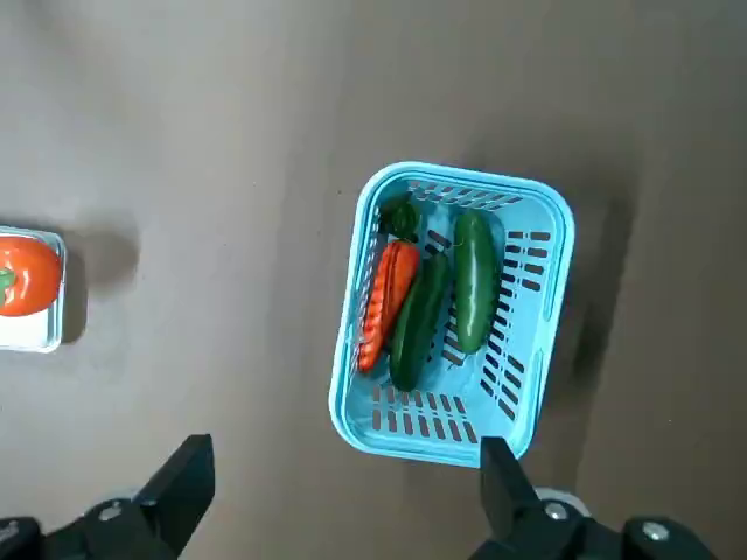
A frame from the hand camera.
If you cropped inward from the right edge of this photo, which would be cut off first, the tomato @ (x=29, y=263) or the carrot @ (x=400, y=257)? the carrot
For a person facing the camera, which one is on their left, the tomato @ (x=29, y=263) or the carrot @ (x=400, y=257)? the carrot
